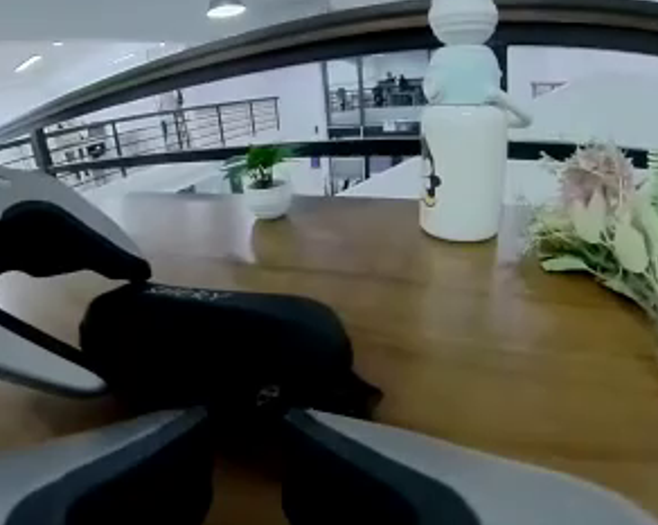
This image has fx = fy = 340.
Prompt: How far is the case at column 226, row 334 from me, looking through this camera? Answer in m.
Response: 0.151m

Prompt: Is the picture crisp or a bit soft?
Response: A bit soft and blurry

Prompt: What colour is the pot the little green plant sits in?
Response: White

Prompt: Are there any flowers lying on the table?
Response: Yes, a bunch of pale pink flowers lies on the right side.

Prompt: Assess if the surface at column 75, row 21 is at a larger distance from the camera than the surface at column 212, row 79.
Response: Yep

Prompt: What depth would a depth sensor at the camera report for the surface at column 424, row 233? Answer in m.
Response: 0.370m

